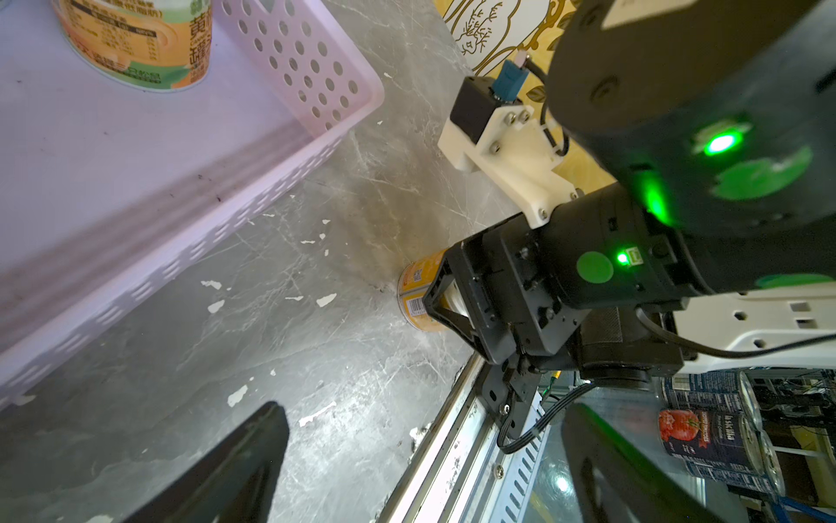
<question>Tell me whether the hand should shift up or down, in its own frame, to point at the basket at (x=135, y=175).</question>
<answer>up</answer>
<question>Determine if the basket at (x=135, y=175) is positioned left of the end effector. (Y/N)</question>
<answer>Y.</answer>
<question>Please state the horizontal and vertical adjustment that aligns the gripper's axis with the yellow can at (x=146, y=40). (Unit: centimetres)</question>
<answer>left by 16, up by 11</answer>
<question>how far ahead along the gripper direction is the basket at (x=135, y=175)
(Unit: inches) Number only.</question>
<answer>5</answer>
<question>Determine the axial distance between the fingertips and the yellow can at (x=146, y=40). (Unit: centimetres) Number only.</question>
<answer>14</answer>
